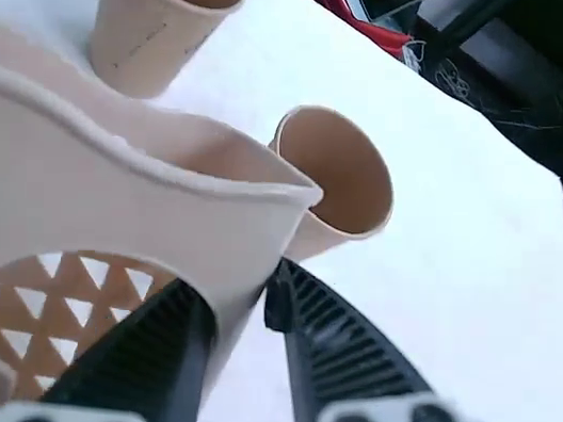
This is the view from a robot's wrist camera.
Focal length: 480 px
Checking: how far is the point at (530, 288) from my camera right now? Approximately 461 millimetres
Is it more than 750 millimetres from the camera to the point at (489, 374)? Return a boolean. False
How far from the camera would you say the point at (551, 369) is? Approximately 424 millimetres
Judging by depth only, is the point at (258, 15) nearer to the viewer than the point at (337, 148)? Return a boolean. False
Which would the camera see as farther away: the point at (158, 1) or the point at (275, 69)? The point at (275, 69)
